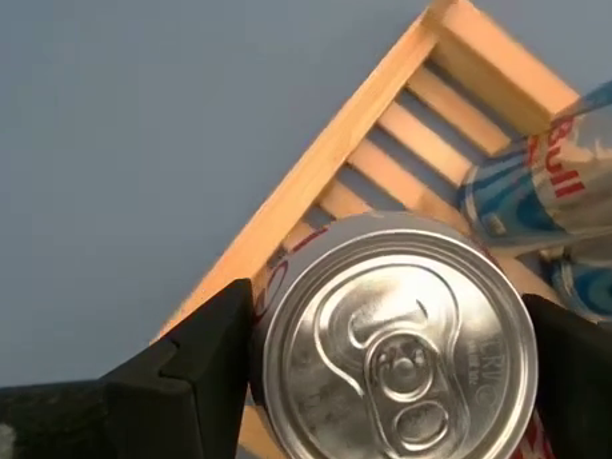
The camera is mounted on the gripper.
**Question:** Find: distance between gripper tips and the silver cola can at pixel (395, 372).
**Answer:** The silver cola can at pixel (395, 372) lies roughly 14 mm from the fingertips.

